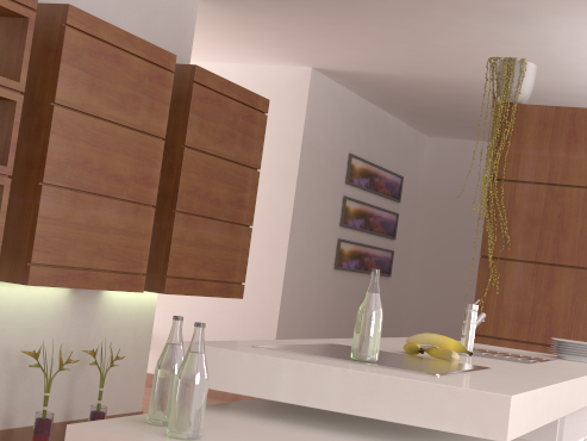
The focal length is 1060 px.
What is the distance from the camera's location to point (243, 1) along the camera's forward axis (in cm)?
610

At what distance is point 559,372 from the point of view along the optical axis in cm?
322

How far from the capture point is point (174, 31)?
600 cm

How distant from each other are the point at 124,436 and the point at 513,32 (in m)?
4.42

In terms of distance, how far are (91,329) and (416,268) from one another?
5345 millimetres

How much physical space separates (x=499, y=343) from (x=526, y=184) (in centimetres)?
82

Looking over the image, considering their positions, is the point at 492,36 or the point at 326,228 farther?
the point at 326,228

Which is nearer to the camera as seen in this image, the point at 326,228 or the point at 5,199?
the point at 5,199

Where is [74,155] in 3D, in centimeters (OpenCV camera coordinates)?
(-95, -28, 467)

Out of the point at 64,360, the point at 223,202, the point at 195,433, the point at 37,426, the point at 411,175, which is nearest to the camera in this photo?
the point at 195,433

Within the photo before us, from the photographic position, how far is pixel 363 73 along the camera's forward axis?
7693 millimetres

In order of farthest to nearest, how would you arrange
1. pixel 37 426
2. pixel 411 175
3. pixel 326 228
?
pixel 411 175 > pixel 326 228 > pixel 37 426

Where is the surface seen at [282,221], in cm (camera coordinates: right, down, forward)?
(-8, 0, 773)

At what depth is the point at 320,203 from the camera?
8.16 meters

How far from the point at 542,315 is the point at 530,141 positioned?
88cm

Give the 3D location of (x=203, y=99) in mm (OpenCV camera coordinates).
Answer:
(-477, -640, 5624)

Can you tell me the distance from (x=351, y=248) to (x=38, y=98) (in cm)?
464

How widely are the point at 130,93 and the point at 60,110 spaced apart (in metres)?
0.53

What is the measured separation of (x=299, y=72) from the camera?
307 inches

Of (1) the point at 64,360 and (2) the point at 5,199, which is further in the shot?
(1) the point at 64,360

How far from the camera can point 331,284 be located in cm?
853

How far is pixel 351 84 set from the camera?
322 inches

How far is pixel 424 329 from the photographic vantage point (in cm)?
1030
